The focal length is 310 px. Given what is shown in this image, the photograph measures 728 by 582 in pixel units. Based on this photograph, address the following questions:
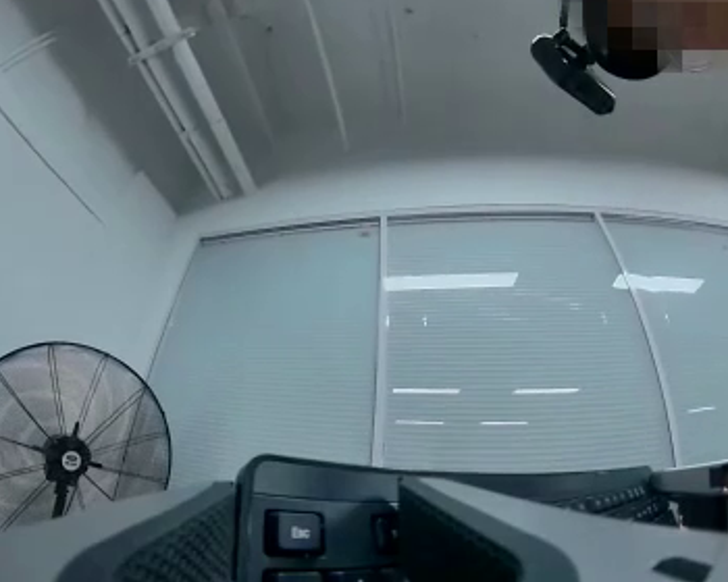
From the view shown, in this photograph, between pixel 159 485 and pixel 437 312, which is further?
pixel 437 312

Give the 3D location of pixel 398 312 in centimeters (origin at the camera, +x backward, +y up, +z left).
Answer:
(-117.3, -8.0, -12.8)

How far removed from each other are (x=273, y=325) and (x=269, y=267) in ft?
0.989

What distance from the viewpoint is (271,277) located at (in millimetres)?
1332

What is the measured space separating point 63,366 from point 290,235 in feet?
3.491

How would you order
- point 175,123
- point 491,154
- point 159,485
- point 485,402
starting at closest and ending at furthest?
point 159,485 < point 485,402 < point 175,123 < point 491,154

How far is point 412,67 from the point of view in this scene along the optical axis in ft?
5.415

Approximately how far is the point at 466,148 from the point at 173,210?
1.622m

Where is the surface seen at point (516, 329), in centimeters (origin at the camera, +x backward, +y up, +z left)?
(-107.8, -12.6, -54.4)

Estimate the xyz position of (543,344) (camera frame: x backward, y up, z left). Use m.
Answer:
(-1.035, -0.170, -0.630)

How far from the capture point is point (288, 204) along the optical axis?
1532 millimetres

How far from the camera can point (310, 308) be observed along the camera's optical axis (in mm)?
1225

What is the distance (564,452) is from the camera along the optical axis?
837 millimetres

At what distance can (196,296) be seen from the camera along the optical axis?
4.366 ft

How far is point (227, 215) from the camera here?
1.570 metres

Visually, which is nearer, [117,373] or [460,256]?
[117,373]

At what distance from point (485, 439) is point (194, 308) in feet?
4.206

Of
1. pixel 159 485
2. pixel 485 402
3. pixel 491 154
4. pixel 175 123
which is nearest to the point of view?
pixel 159 485

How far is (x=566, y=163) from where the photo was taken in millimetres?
1462

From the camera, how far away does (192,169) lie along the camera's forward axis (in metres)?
1.655

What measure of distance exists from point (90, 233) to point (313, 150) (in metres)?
1.241

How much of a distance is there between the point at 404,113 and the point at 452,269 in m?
1.142
